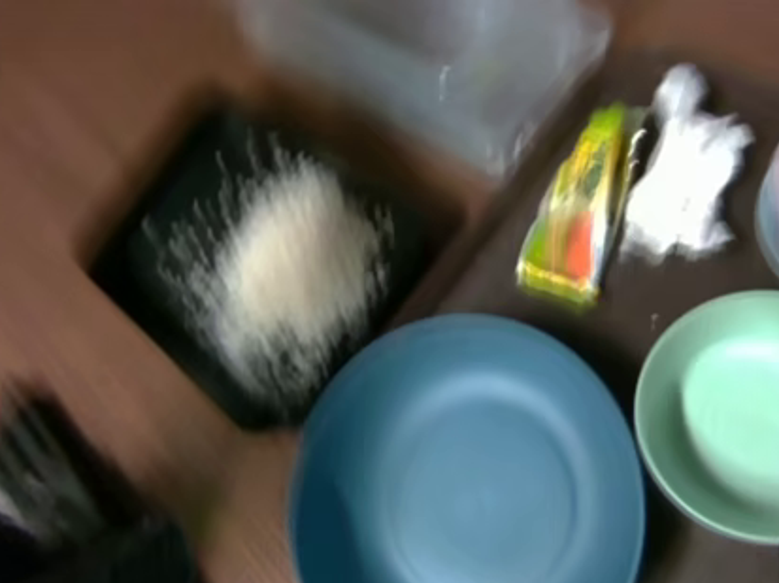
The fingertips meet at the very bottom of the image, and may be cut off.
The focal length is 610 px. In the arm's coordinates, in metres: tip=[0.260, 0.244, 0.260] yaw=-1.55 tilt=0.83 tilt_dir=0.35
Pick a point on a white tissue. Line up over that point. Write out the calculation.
White tissue: at (676, 225)
Where the gripper would land: (636, 558)
Gap right in the picture ≈ 0.035 m
Gap up in the picture ≈ 0.181 m
Picture right, in the arm's axes = (cos(yaw), sin(yaw)) = (cos(-1.55), sin(-1.55)) = (0.021, -1.000)
Picture up, in the arm's axes = (-sin(yaw), cos(yaw)) = (1.000, 0.021)
Move = gap right * picture right + gap up * picture up = 0.035 * (0.021, -1.000) + 0.181 * (1.000, 0.021) = (0.182, -0.031) m
Goal = tip + move = (0.260, 0.244) + (0.182, -0.031) = (0.442, 0.213) m
Distance to move = sqrt(0.182^2 + (-0.031)^2) = 0.185 m
Lined up before moving (within 0.02 m)? 0.185 >= 0.02, so no
